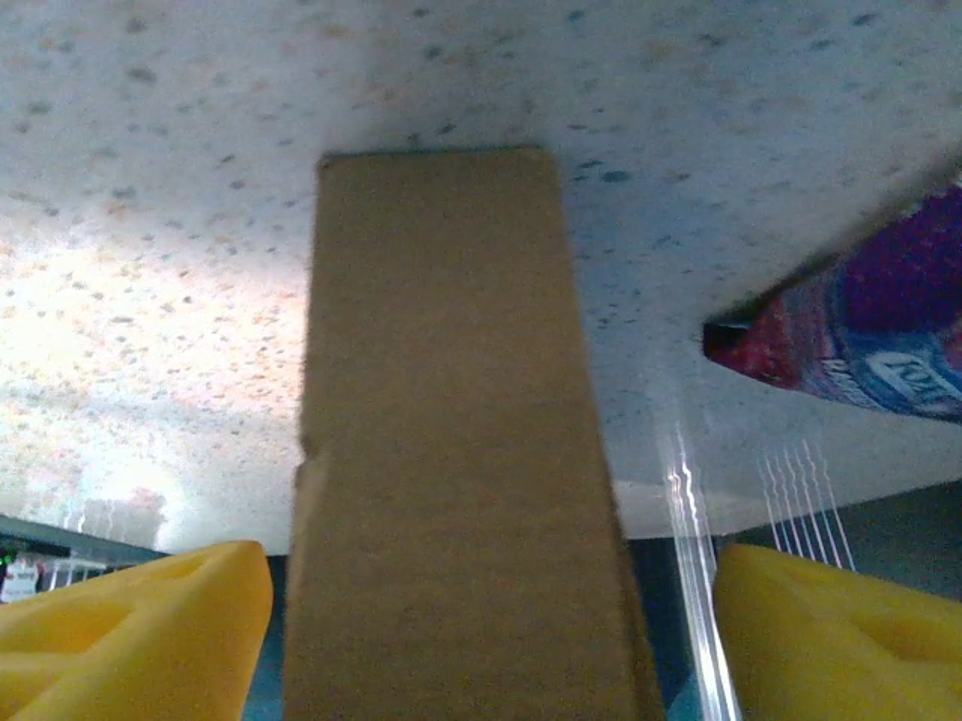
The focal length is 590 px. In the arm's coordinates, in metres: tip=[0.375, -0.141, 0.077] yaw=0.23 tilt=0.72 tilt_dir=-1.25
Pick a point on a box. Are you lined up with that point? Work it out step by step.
Box: pixel (453, 452)
Going straight down, the gripper lands at: (463, 222)
Gap right in the picture ≈ -0.004 m
Gap up in the picture ≈ 0.021 m, after correcting for the viewing angle (in raw pixels, the point is below the landing spot)
Picture right, in the arm's axes = (cos(yaw), sin(yaw)) = (cos(0.23), sin(0.23)) = (0.974, 0.228)
Picture up, in the arm's axes = (-sin(yaw), cos(yaw)) = (-0.228, 0.974)
Move = gap right × picture right + gap up × picture up = -0.004 × (0.974, 0.228) + 0.021 × (-0.228, 0.974) = (-0.009, 0.020) m
Target = tip + move = (0.375, -0.141) + (-0.009, 0.020) = (0.366, -0.121) m
Length of the move = √((-0.009)² + 0.020²) = 0.022 m
Lined up (within 0.02 m)? 0.022 ≥ 0.02, so no
